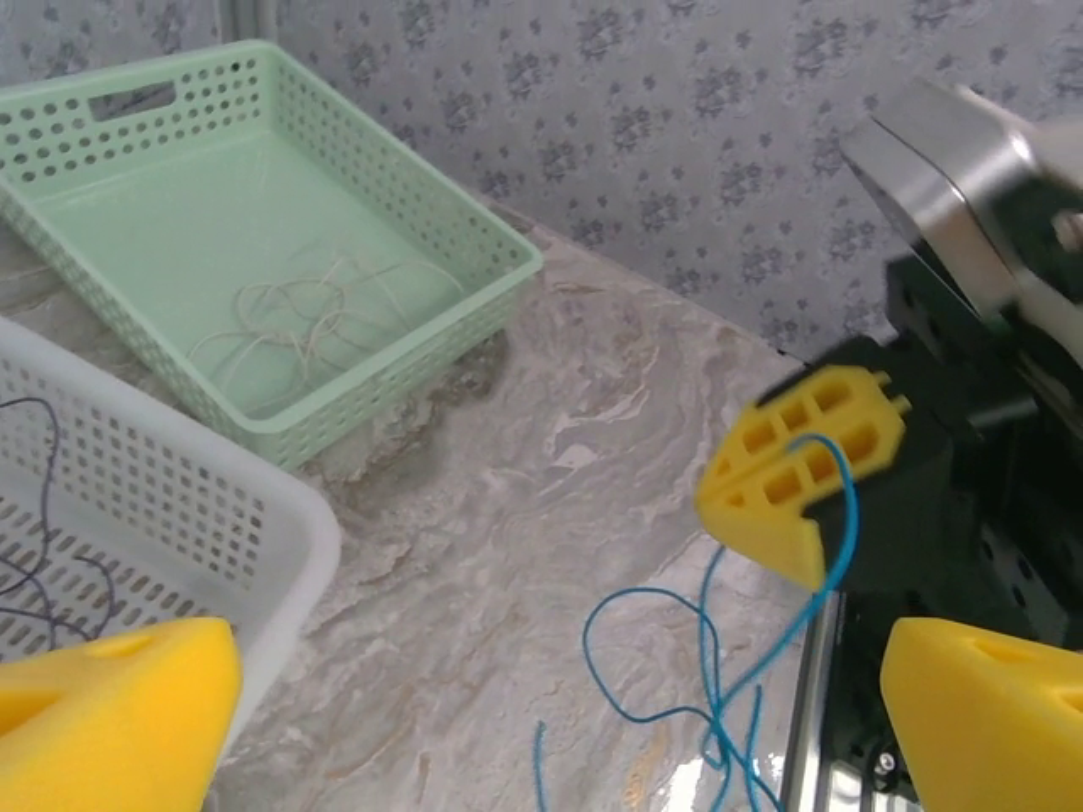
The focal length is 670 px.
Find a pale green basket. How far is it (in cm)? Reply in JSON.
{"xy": [166, 181], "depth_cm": 55.0}
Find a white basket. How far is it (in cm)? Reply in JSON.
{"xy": [200, 528], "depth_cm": 34.9}
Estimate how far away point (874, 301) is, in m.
0.648
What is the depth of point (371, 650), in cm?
38.2
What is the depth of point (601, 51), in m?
0.590
